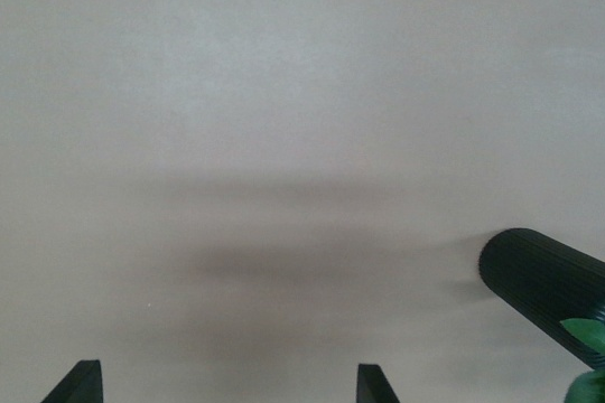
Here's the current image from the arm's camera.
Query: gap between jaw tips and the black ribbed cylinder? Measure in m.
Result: 0.42
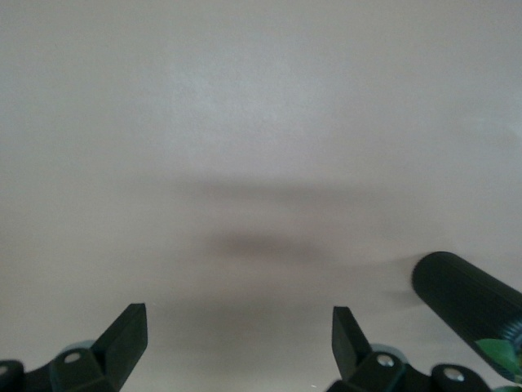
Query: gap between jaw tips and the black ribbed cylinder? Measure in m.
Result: 0.37
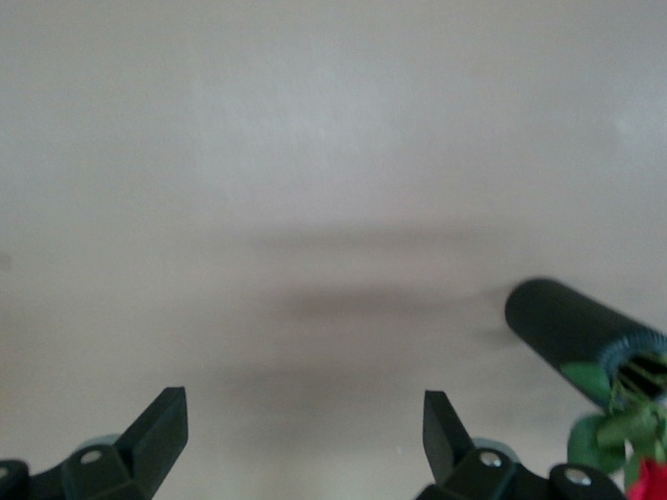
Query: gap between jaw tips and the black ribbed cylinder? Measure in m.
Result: 0.38
